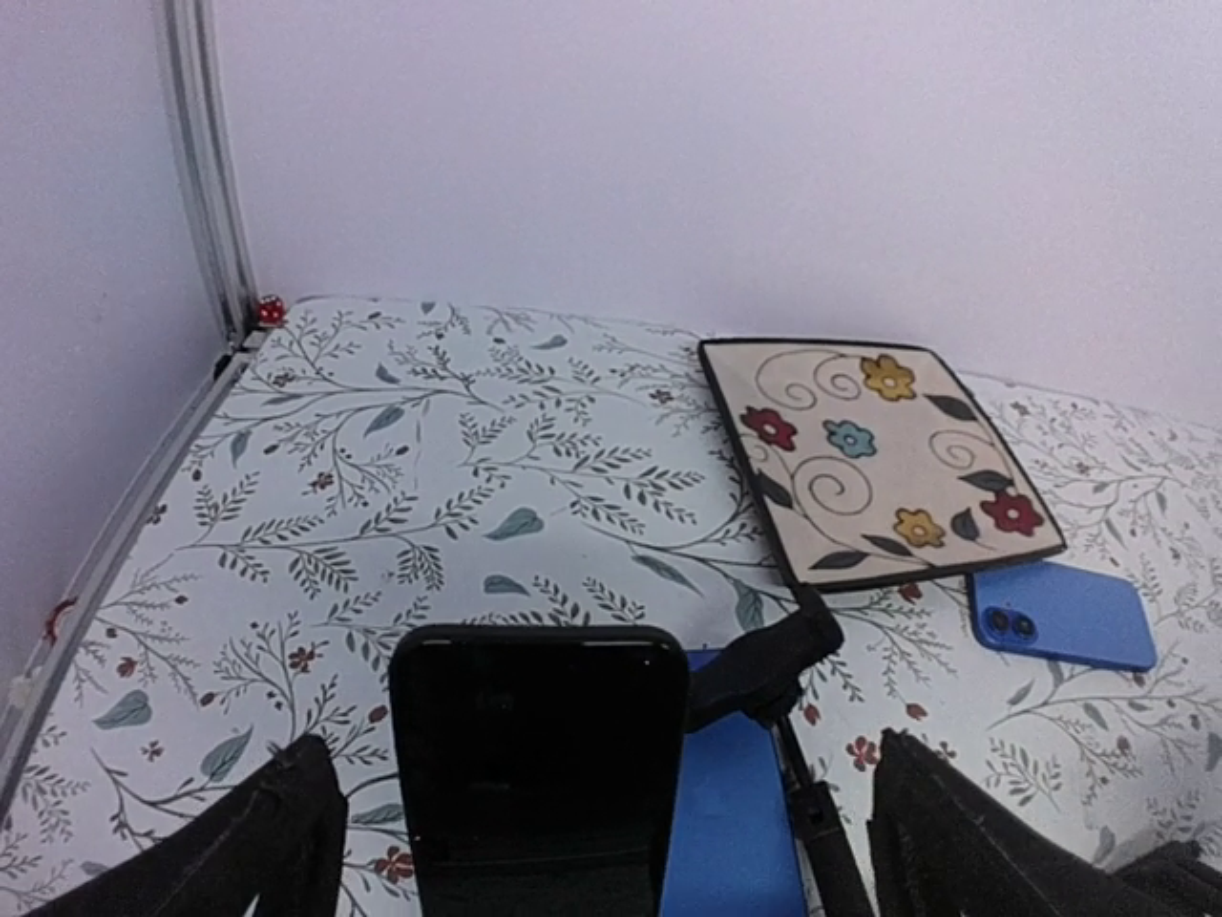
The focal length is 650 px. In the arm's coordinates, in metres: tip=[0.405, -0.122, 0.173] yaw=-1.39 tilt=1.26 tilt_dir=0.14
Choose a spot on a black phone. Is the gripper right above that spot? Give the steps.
Black phone: at (537, 734)
Going straight down, the gripper lands at: (572, 870)
Offset right in the image ≈ -0.011 m
Offset up in the image ≈ 0.026 m
Image right, in the arm's axes = (cos(yaw), sin(yaw)) = (cos(-1.39), sin(-1.39)) = (0.180, -0.984)
Image up, in the arm's axes = (-sin(yaw), cos(yaw)) = (0.984, 0.180)
Move = offset right * image right + offset up * image up = -0.011 * (0.180, -0.984) + 0.026 * (0.984, 0.180) = (0.024, 0.016) m
Goal = tip + move = (0.405, -0.122) + (0.024, 0.016) = (0.429, -0.106) m
Length of the move = sqrt(0.024^2 + 0.016^2) = 0.029 m
Lined up (within 0.02 m)? 0.029 >= 0.02, so no
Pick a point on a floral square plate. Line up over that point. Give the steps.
Floral square plate: at (884, 478)
Going straight down, the gripper lands at: (572, 870)
Offset right in the image ≈ 0.191 m
Offset up in the image ≈ 0.232 m
Image right, in the arm's axes = (cos(yaw), sin(yaw)) = (cos(-1.39), sin(-1.39)) = (0.180, -0.984)
Image up, in the arm's axes = (-sin(yaw), cos(yaw)) = (0.984, 0.180)
Move = offset right * image right + offset up * image up = 0.191 * (0.180, -0.984) + 0.232 * (0.984, 0.180) = (0.263, -0.146) m
Goal = tip + move = (0.405, -0.122) + (0.263, -0.146) = (0.668, -0.268) m
Length of the move = sqrt(0.263^2 + (-0.146)^2) = 0.301 m
Already lined up (within 0.02 m)? 0.301 >= 0.02, so no
